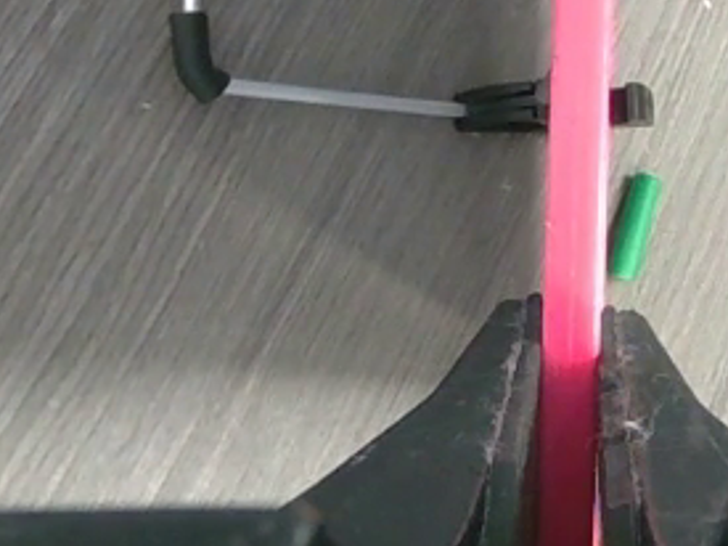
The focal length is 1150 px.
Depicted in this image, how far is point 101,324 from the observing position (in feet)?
1.100

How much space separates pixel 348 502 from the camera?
0.288 ft

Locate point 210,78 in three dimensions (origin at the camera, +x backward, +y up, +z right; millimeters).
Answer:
(-341, 57, -43)

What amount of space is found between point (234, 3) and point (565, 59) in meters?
0.241

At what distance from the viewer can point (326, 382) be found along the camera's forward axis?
0.370 metres

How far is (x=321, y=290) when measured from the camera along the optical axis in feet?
1.207

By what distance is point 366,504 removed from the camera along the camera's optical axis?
86 millimetres

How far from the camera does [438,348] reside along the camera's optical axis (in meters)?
0.389

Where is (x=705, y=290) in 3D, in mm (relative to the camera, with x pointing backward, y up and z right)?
(-451, -8, 139)

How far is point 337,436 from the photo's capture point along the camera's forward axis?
0.372 m

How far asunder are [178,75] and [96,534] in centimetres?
31.5

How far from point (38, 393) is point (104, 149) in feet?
0.222

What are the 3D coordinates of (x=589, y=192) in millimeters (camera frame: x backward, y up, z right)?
(-122, 9, 24)

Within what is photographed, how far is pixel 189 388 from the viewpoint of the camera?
1.143 feet

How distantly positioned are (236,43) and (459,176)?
0.089 meters

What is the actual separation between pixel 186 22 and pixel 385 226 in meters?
0.090

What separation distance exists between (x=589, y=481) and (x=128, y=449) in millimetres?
241

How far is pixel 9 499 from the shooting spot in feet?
1.069
